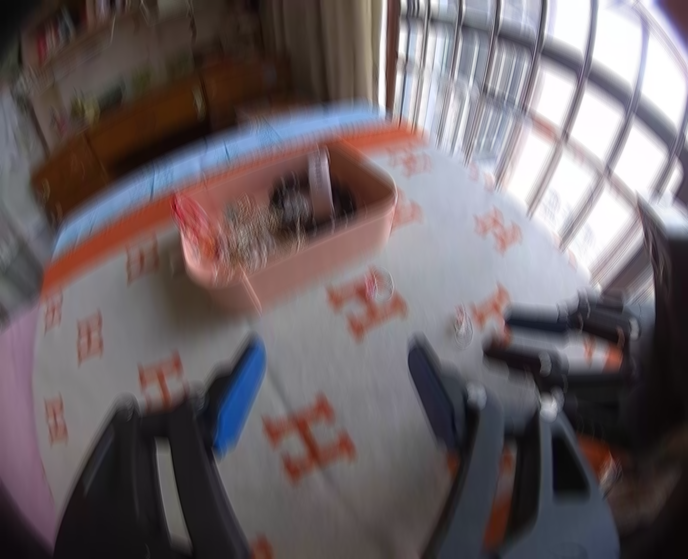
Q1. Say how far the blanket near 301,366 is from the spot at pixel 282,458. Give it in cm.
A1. About 6.5 cm apart.

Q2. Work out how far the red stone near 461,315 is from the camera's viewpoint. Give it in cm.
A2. Somewhere near 18.5 cm.

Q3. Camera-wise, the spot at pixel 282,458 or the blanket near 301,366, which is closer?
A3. The spot at pixel 282,458 is closer to the camera.

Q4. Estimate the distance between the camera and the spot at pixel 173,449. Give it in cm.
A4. It's roughly 4.8 cm from the lens.

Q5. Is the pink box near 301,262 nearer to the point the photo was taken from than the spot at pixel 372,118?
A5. yes

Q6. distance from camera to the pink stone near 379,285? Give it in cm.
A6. Roughly 21.0 cm from the viewpoint.

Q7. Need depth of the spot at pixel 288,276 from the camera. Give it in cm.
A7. 18.7 cm, roughly.

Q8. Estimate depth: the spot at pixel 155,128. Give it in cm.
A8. I'd estimate 70.5 cm.

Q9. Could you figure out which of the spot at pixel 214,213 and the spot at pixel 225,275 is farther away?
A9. The spot at pixel 214,213, by depth.

